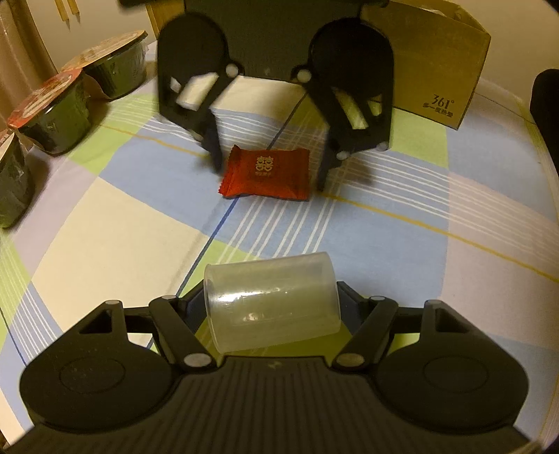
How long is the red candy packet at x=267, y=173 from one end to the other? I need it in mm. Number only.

69

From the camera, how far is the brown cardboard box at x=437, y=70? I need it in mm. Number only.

186

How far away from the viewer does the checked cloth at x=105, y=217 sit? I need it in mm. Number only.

205

